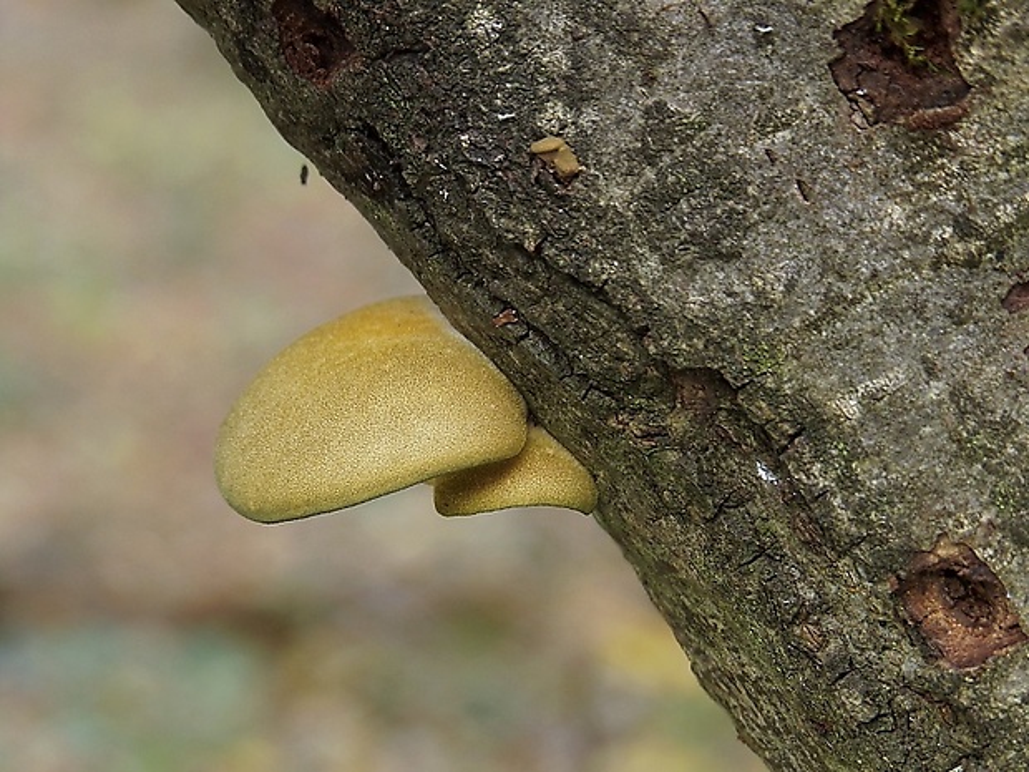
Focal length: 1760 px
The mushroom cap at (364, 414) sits 11 inches from the camera.
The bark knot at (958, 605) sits 10 inches from the camera.
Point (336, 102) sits 10 inches from the camera.
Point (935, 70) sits 10 inches from the camera.
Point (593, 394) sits 10 inches from the camera.
